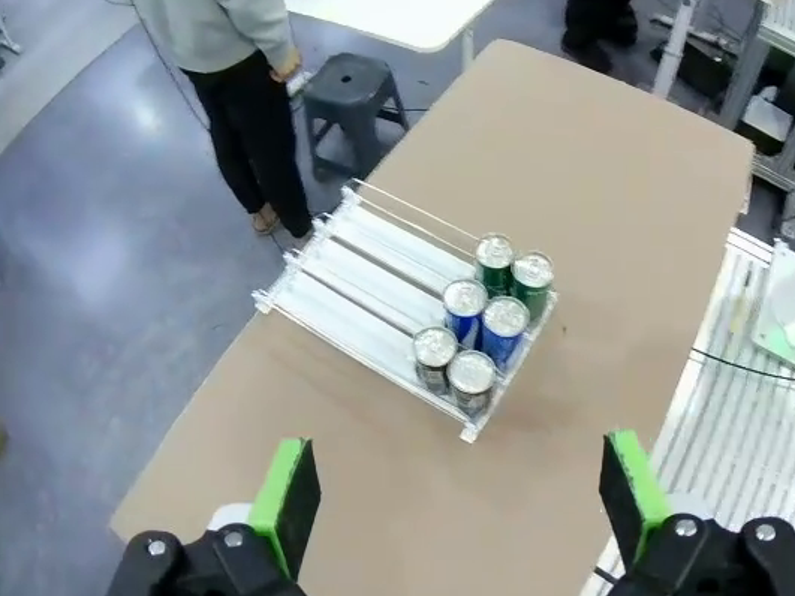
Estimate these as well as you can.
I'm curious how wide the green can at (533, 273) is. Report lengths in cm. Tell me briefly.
The green can at (533, 273) is roughly 4.7 cm across.
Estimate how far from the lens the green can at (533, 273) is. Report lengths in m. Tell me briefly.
The green can at (533, 273) is at a depth of 0.651 m.
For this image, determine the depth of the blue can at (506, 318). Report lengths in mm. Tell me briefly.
Looking through the camera, the blue can at (506, 318) is about 622 mm away.
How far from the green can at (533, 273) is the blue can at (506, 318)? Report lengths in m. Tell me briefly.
The distance from the blue can at (506, 318) to the green can at (533, 273) is 0.069 m.
